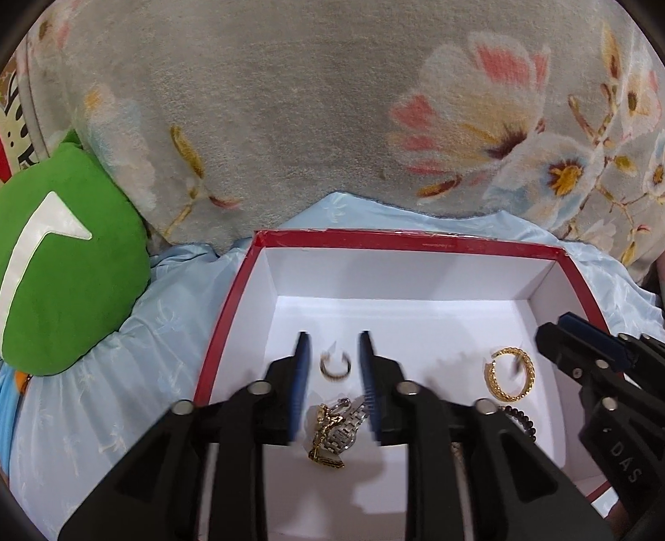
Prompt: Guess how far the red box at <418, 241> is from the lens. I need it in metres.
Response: Approximately 0.218m.

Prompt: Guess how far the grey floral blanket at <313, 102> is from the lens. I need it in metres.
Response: Approximately 0.208m.

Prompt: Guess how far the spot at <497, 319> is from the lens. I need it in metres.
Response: Approximately 0.250m.

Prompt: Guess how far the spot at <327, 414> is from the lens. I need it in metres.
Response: Approximately 0.182m.

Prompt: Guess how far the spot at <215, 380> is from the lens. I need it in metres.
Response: Approximately 0.144m.

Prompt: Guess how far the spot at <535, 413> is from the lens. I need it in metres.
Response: Approximately 0.169m.

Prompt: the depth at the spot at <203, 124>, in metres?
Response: About 0.210m from the camera.

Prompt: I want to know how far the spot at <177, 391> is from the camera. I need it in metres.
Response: Maybe 0.201m.

